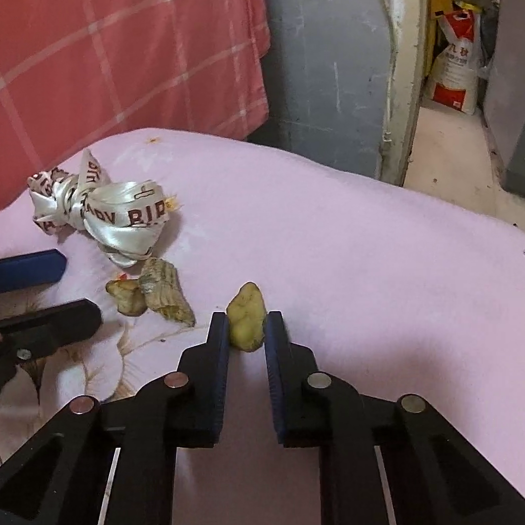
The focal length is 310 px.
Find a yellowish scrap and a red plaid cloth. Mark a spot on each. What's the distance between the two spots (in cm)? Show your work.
Yellowish scrap: pixel (245, 313), depth ≈ 12.1 cm
Red plaid cloth: pixel (70, 33), depth ≈ 19.9 cm
Gap in the image plane ≈ 26.8 cm
Depth gap = 19.9 - 12.1 = 7.8 cm
Distance = √(gap in the image plane² + depth gap²) = √(26.8² + 7.8²) = 27.9 cm
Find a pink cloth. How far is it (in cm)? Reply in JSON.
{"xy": [395, 268], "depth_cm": 12.2}
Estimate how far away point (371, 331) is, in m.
0.11
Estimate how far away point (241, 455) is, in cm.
8.7
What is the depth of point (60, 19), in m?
0.18
